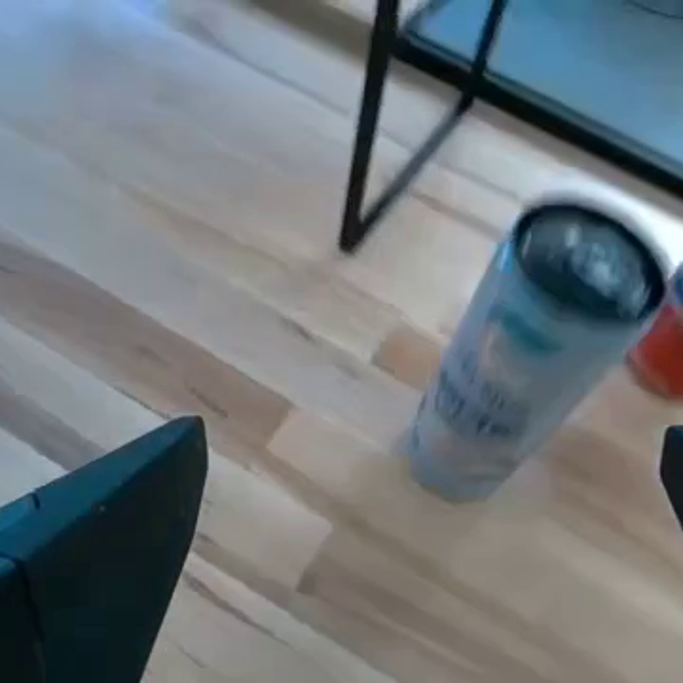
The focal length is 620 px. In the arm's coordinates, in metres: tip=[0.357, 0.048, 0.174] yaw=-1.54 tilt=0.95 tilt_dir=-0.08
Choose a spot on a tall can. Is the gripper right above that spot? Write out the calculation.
Tall can: pixel (572, 291)
Where the gripper would land: (342, 626)
Gap right in the image ≈ 0.054 m
Gap up in the image ≈ 0.075 m
Image right, in the arm's axes = (cos(yaw), sin(yaw)) = (cos(-1.54), sin(-1.54)) = (0.031, -1.000)
Image up, in the arm's axes = (-sin(yaw), cos(yaw)) = (1.000, 0.031)
Move = gap right · image right + gap up · image up = 0.054 · (0.031, -1.000) + 0.075 · (1.000, 0.031) = (0.077, -0.052) m
Goal = tip + move = (0.357, 0.048) + (0.077, -0.052) = (0.434, -0.004) m
Distance to move = √(0.077² + (-0.052)²) = 0.093 m
Lined up (within 0.02 m)? 0.093 ≥ 0.02, so no
